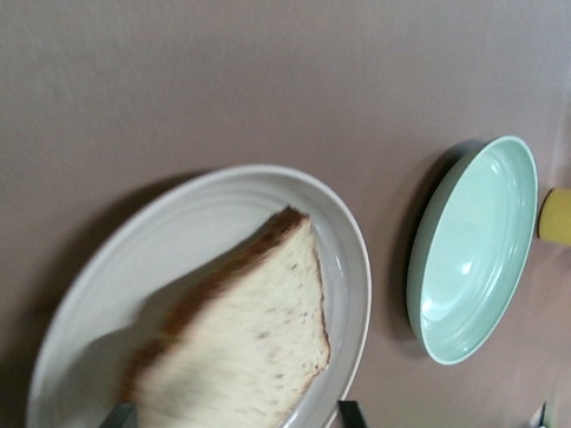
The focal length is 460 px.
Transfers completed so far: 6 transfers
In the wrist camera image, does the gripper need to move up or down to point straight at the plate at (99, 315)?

Up

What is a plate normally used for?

A plate is normally used for holding and serving food.

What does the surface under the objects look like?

It is a plain, smooth, brownish-grey surface.

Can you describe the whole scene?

A piece of bread with a brown crust lies on a large white plate, and an empty mint-green dish sits to its right. Part of a yellow object shows at the right edge, and the dark tips of a gripper are visible at the bottom. Everything rests on a plain brownish-grey surface.

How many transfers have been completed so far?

So far, 6 transfers have been completed.

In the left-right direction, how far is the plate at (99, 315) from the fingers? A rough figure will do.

Left by 6 centimetres

